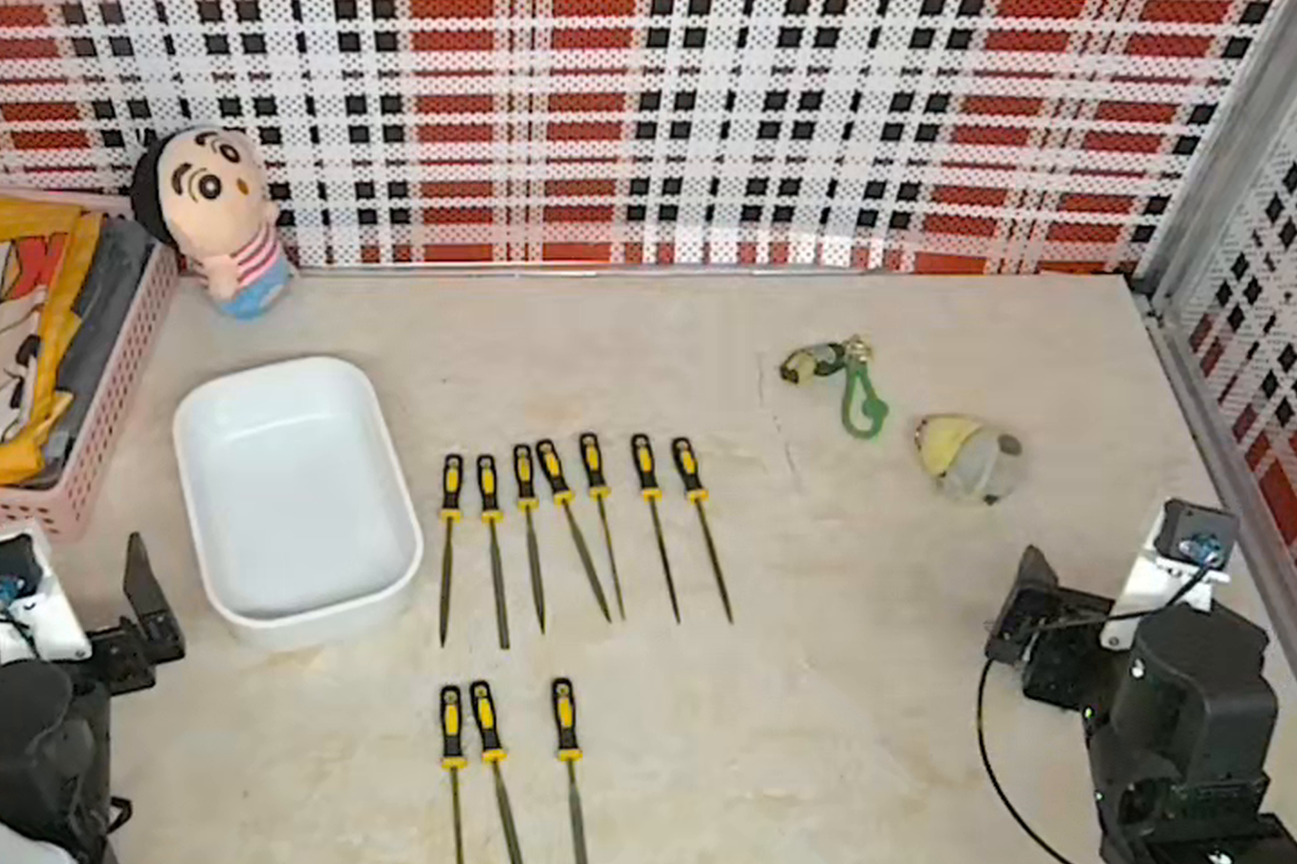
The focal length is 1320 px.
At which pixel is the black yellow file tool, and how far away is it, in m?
(453, 480), 1.081 m
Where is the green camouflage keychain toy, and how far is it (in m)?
(837, 358), 1.157 m
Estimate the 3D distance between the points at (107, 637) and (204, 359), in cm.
41.7
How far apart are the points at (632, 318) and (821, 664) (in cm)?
39.9
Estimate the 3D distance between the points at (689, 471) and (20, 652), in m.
0.543
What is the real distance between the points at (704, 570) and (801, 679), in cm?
11.6
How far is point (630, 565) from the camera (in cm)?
104.3
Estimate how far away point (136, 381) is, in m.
1.145
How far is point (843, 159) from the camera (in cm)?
121.0
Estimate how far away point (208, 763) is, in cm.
93.2
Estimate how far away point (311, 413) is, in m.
1.106
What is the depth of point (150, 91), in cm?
114.1
